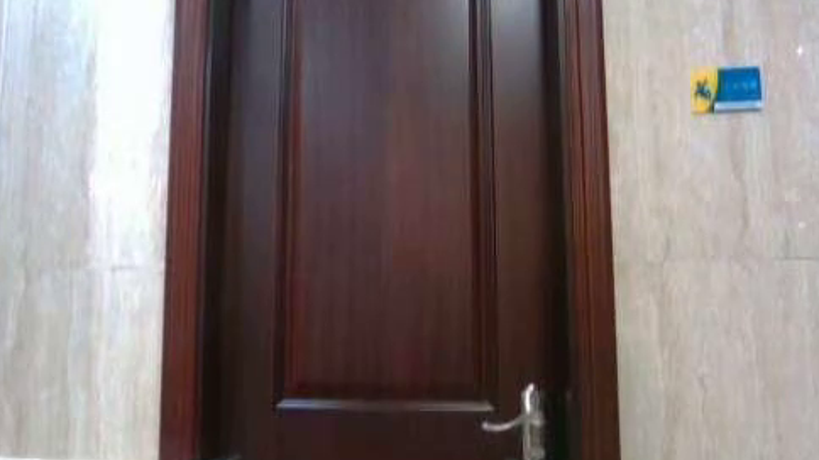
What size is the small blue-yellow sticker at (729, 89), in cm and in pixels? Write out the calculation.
Real size: about 12.2 cm
Edges: (692, 91), (761, 88)
Size in the image = sqrt((761 - 692)^2 + (91 - 88)^2) = 69 px
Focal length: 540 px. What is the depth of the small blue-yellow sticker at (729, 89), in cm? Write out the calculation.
Distance from the camera = focal length * real size / size in the image = 540 * 12.2 / 69 = 95.5 cm
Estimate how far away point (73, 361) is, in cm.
105.8
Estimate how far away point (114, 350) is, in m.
1.053
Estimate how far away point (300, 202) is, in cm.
115.1
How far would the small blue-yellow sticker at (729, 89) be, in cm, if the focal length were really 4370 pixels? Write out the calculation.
Distance from the camera = focal length * real size / size in the image = 4370 * 12.2 / 69 = 772.7 cm
